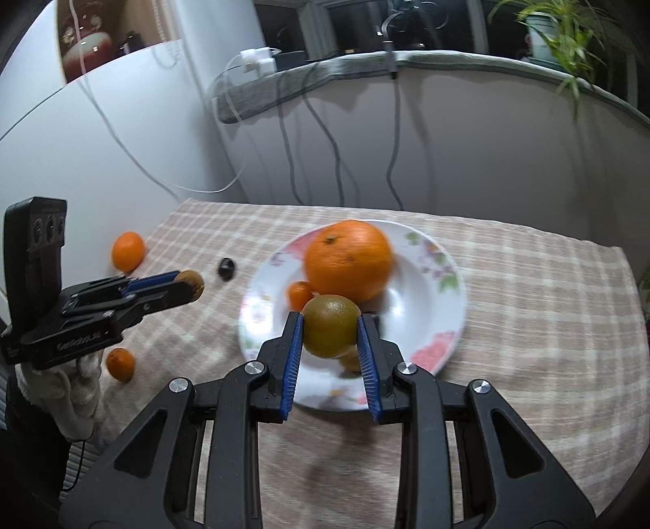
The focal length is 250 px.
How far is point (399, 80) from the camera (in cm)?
31.6
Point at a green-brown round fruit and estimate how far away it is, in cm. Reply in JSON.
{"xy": [331, 326], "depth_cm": 11.1}
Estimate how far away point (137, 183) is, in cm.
38.8
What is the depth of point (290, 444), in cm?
13.7
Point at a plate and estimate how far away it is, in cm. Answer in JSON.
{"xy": [443, 322], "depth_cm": 15.6}
